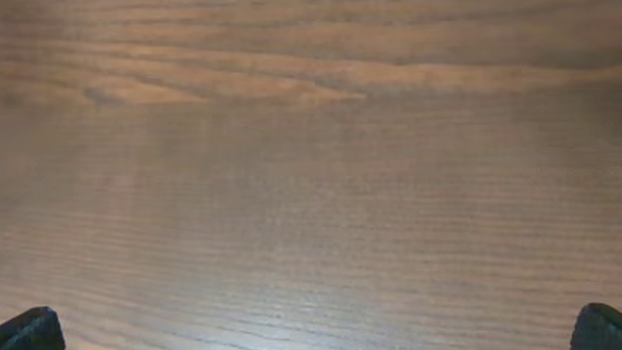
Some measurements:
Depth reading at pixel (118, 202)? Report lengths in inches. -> Looks like 13.9 inches.
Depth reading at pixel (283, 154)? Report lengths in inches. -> Looks like 12.6 inches.
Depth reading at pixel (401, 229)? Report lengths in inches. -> Looks like 11.4 inches.
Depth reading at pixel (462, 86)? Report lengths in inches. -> Looks like 11.6 inches.
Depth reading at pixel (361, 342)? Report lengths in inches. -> Looks like 11.2 inches.
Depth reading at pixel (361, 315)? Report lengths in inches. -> Looks like 11.3 inches.
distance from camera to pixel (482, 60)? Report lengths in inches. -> It's 11.6 inches away.
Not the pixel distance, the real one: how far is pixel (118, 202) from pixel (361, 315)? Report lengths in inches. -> approx 7.0 inches
